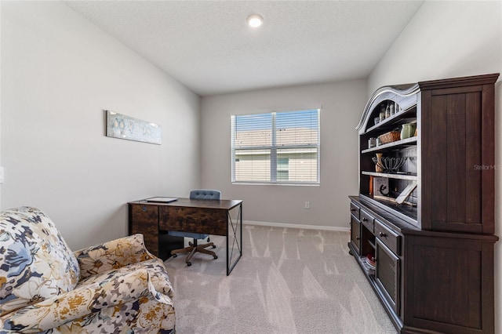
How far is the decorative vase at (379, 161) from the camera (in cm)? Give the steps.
Edges: (378, 152), (379, 172)
Physical size ≈ 23.3 cm
Size in the image = √((379 − 378)² + (172 − 152)²) = 20 px
Focal length ≈ 200 px
Depth = focal length × physical size ÷ size in the image = 200 × 23.3 ÷ 20 = 233.0 cm
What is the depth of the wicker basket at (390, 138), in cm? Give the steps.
Edges: (378, 140), (400, 134)
Physical size ≈ 22.5 cm
Size in the image = √((400 − 378)² + (140 − 134)²) = 23 px
Depth = focal length × physical size ÷ size in the image = 200 × 22.5 ÷ 23 = 195.7 cm
